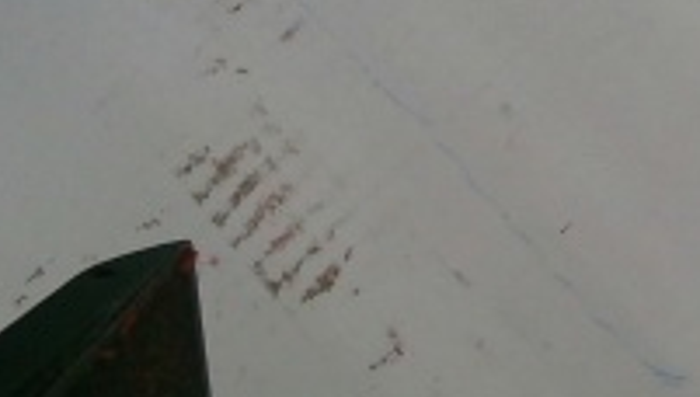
The actual distance between point column 377, row 88 and point column 339, row 329 is close to 9.7 cm.
The actual distance between point column 276, row 5 and point column 652, row 67 is close to 15.8 cm.
The actual distance between point column 12, row 360 and point column 315, row 158 is close to 24.1 cm.
The depth of point column 315, row 158 is 31.2 cm.
